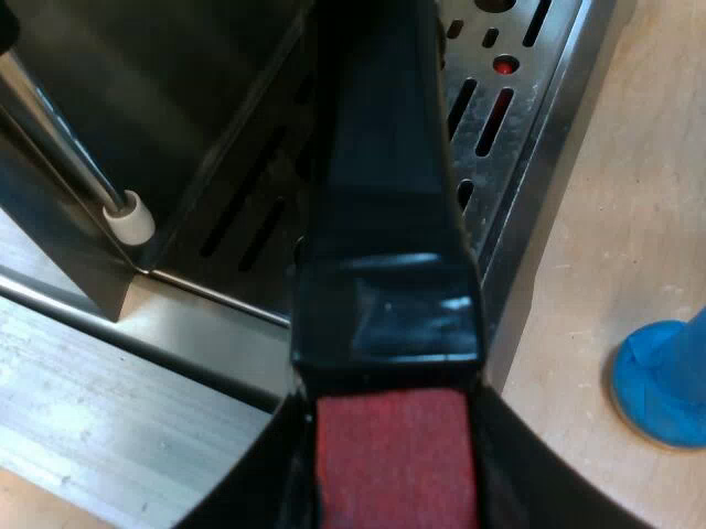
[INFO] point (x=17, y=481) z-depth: 267mm.
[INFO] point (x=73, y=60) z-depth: 185mm.
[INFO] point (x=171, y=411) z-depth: 224mm.
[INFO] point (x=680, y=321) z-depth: 285mm.
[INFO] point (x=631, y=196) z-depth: 315mm.
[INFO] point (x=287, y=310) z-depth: 232mm.
